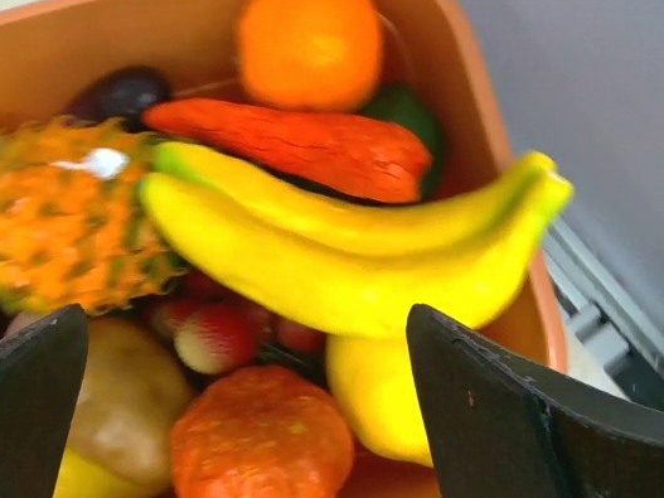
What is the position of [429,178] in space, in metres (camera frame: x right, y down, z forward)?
(0.047, -0.035, 0.278)

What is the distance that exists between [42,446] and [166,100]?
0.734 feet

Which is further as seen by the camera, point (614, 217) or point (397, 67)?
point (614, 217)

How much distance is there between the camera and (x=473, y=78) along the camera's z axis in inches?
9.95

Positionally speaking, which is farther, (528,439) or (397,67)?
(397,67)

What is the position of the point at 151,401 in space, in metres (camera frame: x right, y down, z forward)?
(-0.085, 0.072, 0.249)

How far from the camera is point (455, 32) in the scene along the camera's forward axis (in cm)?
25.4

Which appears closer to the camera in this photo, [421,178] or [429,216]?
[429,216]

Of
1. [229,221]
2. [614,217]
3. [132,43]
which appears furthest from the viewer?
[614,217]

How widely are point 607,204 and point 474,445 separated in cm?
33.3

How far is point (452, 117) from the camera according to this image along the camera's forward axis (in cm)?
27.7

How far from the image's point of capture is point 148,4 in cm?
26.8

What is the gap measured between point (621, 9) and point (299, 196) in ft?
0.596

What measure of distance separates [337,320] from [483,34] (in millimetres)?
248

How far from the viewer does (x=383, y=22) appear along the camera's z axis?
11.75 inches

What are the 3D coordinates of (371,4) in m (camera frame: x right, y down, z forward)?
(0.019, -0.124, 0.277)

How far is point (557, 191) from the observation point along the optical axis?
0.214m

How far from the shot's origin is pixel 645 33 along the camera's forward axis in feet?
0.913

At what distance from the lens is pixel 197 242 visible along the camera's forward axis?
21.6 centimetres

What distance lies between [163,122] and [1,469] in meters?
0.211

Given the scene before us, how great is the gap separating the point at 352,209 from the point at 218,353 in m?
0.095

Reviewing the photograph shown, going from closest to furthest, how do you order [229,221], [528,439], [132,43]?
[528,439]
[229,221]
[132,43]

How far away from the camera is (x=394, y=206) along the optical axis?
10.04 inches
